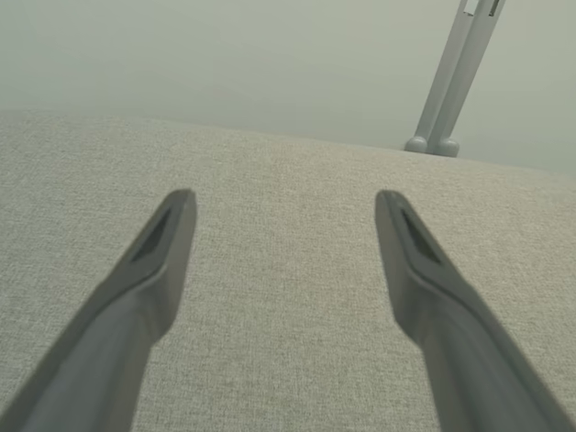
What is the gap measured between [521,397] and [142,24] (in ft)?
2.292

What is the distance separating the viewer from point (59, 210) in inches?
12.66

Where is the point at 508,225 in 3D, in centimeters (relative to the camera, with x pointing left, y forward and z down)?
(-19.0, 39.3, 0.7)

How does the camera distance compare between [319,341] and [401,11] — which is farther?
[401,11]

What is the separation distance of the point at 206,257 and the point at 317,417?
0.124m

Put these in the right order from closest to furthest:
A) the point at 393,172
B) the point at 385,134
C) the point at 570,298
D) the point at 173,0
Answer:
1. the point at 570,298
2. the point at 393,172
3. the point at 173,0
4. the point at 385,134

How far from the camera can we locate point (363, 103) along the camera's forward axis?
74.1 cm

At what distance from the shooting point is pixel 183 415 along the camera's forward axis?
22.7cm

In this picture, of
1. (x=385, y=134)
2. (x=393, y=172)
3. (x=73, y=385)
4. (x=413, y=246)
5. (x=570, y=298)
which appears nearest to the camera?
(x=73, y=385)

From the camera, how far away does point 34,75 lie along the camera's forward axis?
26.96 inches

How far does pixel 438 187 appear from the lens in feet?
1.402

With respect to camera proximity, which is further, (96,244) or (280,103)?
(280,103)

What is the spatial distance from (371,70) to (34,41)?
524mm

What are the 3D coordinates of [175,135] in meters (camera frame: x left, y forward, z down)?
(0.111, 0.438, -0.080)

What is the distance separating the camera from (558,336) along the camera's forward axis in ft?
0.996

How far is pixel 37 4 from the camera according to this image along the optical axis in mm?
609

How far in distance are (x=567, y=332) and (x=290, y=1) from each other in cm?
53.6

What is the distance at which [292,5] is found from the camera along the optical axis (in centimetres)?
63.2

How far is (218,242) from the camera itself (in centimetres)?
31.8

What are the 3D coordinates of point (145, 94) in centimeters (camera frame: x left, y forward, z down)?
(23.3, 71.4, -19.9)

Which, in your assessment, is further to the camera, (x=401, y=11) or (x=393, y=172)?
(x=401, y=11)

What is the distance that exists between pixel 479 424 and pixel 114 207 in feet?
1.018

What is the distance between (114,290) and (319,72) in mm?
672
